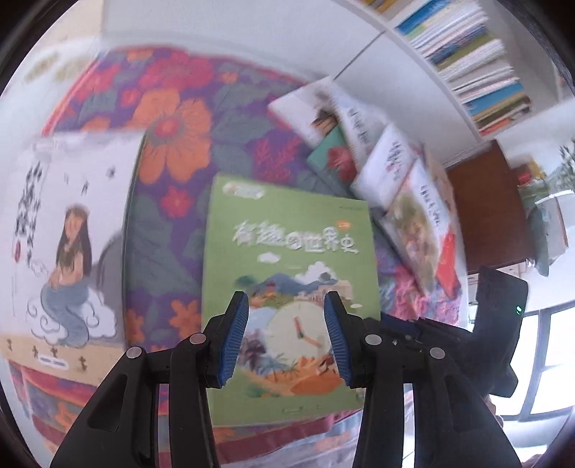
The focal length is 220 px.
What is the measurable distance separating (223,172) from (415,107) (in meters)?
0.474

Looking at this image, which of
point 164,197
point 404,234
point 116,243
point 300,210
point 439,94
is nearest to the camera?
point 116,243

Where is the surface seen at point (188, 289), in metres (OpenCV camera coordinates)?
(-0.078, 0.039, 0.162)

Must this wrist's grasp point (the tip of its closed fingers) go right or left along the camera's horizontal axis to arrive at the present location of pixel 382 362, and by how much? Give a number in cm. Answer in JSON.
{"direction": "right", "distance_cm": 3.4}

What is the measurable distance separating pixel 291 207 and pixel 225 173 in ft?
0.237

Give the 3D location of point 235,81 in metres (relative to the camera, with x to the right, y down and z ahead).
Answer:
(-0.066, -0.210, 0.232)

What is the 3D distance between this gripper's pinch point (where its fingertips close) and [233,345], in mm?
52

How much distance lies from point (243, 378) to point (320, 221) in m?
0.160

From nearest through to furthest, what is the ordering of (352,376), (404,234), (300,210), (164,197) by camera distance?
1. (352,376)
2. (164,197)
3. (300,210)
4. (404,234)

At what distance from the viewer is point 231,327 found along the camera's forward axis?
8.7 cm

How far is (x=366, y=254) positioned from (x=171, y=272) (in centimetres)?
18.6

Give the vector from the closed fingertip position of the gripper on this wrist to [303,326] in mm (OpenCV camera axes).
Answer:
(16, 40, 52)

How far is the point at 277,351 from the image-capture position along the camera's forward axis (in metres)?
0.169

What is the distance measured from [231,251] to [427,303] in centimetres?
33.5

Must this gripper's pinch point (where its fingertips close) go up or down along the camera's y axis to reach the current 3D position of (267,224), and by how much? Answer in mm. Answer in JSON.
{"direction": "up", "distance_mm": 49}

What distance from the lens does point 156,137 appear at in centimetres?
17.1

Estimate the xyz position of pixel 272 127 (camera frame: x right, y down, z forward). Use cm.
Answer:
(-1.5, -13.4, 24.0)

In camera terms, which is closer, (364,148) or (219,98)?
(219,98)

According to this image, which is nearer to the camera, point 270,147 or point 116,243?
point 116,243

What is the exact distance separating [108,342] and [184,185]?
150 mm

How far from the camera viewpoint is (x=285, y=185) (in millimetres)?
230

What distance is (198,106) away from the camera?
198mm

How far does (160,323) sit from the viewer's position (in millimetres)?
145

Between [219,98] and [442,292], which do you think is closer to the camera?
[219,98]

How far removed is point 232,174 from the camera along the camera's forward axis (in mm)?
203

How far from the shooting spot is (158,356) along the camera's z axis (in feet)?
0.222

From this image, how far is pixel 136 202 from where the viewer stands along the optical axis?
0.155 metres
